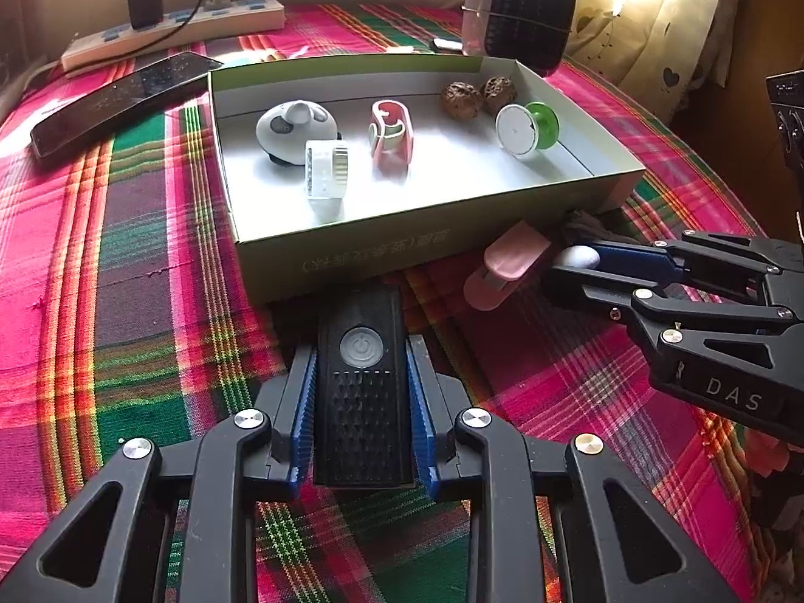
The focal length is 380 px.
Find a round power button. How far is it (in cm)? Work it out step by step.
Pixel: (362, 348)
Edge pixels: (340, 347), (383, 347)
Apparent size = 383 - 340 = 43 px
Real size ≈ 1.3 cm
Distance = focal length * real size / apparent size = 380 * 1.3 / 43 = 11.5 cm
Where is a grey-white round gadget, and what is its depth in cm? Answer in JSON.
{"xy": [293, 127], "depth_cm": 18.5}
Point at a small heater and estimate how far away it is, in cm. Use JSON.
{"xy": [517, 2], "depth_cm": 26.9}
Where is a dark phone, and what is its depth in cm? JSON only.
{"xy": [116, 106], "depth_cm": 21.2}
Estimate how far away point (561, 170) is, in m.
0.22
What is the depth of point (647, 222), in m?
0.21
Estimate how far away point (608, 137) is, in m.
0.20
